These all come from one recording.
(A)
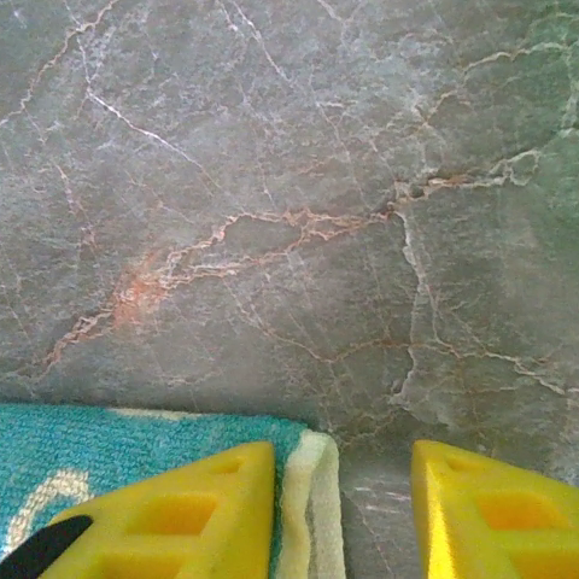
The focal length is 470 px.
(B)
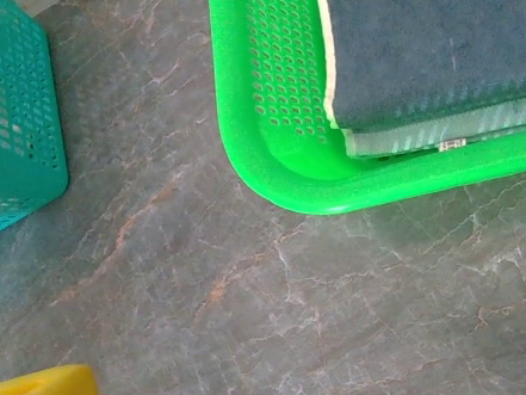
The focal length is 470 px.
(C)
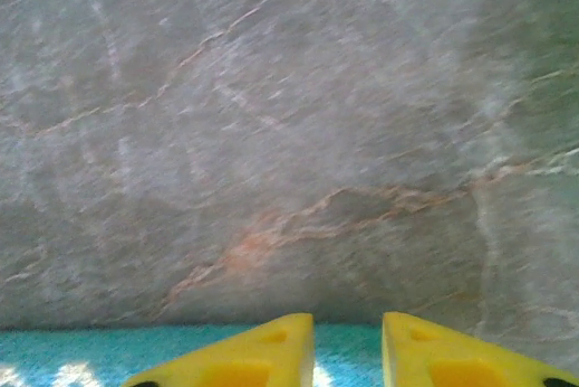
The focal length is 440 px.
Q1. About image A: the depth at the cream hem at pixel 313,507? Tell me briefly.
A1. 9.4 cm, roughly.

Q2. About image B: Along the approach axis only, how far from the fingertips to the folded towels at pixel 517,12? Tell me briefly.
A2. Something like 21.1 cm.

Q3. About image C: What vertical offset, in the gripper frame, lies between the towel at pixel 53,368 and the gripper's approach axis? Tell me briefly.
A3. 3.0 cm down in the tool frame.

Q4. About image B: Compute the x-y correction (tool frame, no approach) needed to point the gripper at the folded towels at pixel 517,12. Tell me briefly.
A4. Roughly 10.3 cm right and 5.9 cm up.

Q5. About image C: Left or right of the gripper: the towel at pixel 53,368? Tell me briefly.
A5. Left, judging by the image.

